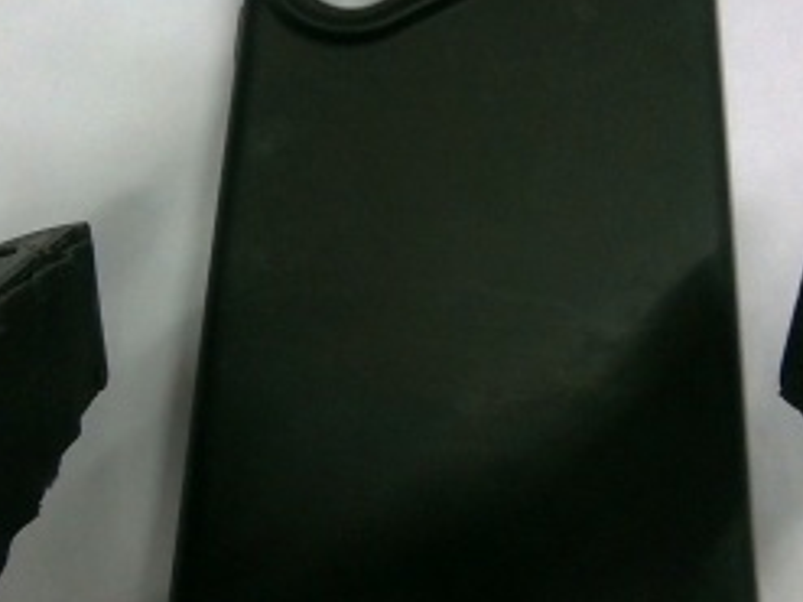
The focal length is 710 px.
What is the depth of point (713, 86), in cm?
10.7
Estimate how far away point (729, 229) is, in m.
0.09
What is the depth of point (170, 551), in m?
0.10
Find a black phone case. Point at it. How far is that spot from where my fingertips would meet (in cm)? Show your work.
Where the fingertips would meet: pixel (437, 275), depth ≈ 11.4 cm
Black phone case: pixel (469, 310), depth ≈ 9.2 cm
Ahead = object depth − fingertip depth = 9.2 − 11.4 = -2.2 cm
Right of the fingertips ≈ 0.2 cm
Down from the fingertips ≈ 0.3 cm
Distance = √(ahead² + right² + down²) = √((-2.2)² + 0.2² + 0.3²) = 2.2 cm
